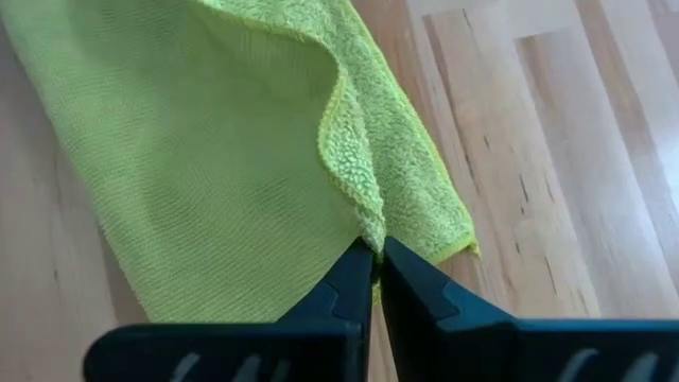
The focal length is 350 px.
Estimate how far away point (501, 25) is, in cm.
18.4
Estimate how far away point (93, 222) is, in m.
0.151
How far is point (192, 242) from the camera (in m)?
0.146
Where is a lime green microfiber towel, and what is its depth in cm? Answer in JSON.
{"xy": [246, 142], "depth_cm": 15.4}
